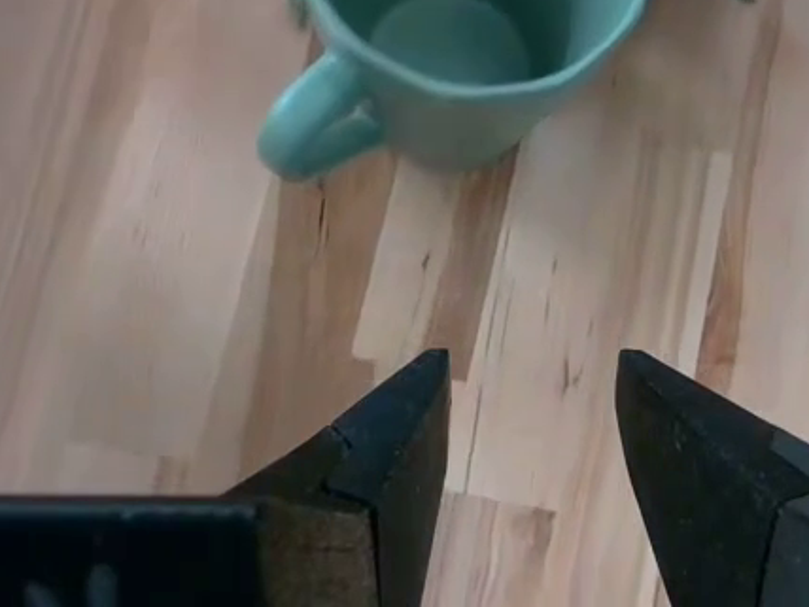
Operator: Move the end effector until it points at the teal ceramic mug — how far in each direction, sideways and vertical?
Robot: Left: 0.6 in / up: 2.7 in.
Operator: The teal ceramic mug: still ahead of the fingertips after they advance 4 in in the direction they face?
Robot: Yes.
